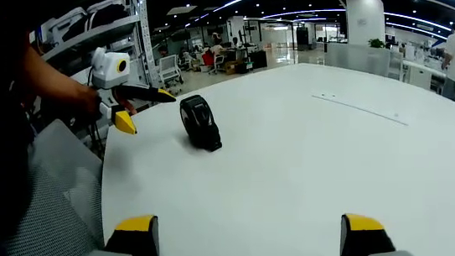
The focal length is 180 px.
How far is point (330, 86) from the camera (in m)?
0.590
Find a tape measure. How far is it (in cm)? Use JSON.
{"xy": [201, 123], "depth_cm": 30.0}
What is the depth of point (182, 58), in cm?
530.9
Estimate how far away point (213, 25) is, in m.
5.244
